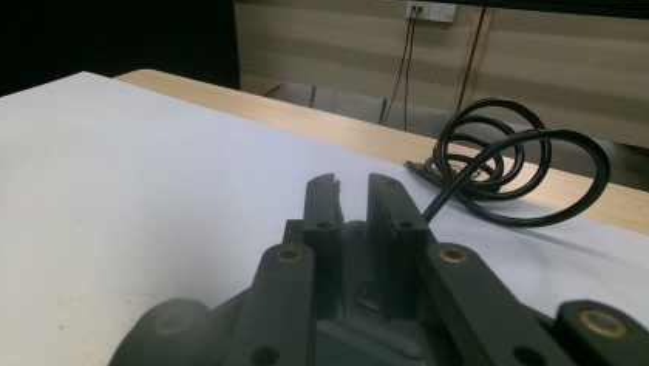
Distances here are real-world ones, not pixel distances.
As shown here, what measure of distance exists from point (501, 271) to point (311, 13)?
4.644ft

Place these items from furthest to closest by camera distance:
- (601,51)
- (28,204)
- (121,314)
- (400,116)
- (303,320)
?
(400,116) → (601,51) → (28,204) → (121,314) → (303,320)

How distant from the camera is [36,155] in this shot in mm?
332

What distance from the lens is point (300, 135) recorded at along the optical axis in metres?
0.365

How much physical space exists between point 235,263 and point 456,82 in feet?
4.264

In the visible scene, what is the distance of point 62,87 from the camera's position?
47.4 cm

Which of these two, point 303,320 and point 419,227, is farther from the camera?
point 419,227

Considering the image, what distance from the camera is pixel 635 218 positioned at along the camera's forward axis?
29.3cm

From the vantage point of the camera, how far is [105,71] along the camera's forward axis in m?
0.860

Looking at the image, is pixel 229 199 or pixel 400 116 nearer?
pixel 229 199

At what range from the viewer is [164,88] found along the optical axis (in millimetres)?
518

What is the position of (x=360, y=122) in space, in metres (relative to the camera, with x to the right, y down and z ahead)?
(0.046, -0.077, 0.430)

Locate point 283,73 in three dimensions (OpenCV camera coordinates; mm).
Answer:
(-197, -528, 1611)

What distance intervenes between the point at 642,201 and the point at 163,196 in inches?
17.02

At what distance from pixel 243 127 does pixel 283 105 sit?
0.341 feet

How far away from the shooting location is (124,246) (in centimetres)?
23.7

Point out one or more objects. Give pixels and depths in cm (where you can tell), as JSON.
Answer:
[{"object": "coiled cable", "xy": [507, 161]}, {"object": "black adapter", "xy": [359, 295], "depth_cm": 13.6}]

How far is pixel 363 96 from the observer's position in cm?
150.1
